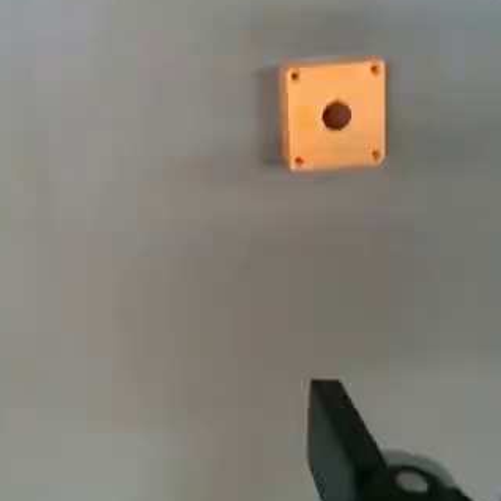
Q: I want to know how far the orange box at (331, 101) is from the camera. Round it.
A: I'd say 45 centimeters.
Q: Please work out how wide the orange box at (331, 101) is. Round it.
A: I'd put it at 8 centimeters.
